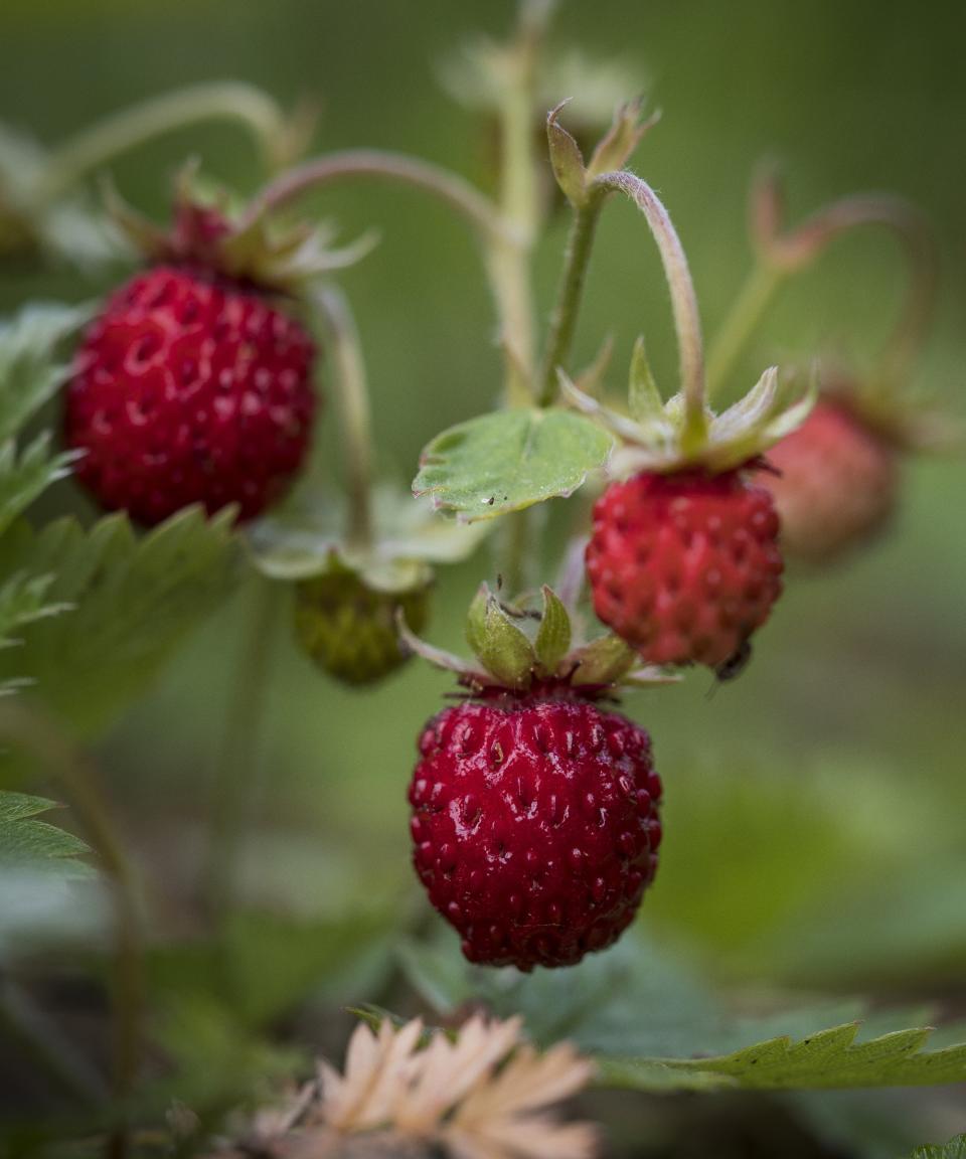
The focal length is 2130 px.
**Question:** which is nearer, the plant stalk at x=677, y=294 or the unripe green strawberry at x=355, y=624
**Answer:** the plant stalk

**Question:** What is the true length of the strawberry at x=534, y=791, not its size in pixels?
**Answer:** approx. 2 centimetres

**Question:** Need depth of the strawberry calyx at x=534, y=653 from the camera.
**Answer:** approx. 10 centimetres

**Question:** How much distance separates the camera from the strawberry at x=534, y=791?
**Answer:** approx. 10 centimetres

